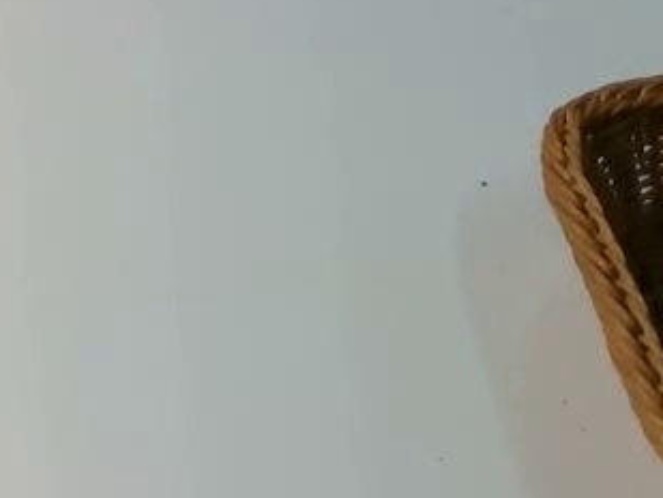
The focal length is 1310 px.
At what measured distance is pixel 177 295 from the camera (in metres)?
0.55

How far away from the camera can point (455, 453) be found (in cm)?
47.8

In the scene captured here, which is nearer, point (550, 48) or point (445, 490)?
point (445, 490)

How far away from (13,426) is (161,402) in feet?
0.19

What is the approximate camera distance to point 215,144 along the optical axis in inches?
24.37

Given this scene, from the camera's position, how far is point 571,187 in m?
0.48

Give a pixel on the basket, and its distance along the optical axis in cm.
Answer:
[616,275], 45.2 cm

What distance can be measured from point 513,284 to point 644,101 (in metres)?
0.09

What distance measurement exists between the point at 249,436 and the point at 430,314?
0.09 meters

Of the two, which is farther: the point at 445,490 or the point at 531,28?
the point at 531,28

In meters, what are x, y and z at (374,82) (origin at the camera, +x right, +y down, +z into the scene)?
(0.020, -0.079, 0.642)

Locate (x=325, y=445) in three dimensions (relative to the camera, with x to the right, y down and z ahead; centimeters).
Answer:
(-0.2, 7.3, 48.5)

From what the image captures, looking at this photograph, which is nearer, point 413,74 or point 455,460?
point 455,460

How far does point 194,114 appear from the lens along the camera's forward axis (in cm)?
63.7

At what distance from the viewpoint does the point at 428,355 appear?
1.684 feet

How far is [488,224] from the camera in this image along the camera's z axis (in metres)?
0.56

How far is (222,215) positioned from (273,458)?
0.455 feet

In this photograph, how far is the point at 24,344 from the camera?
1.755 ft
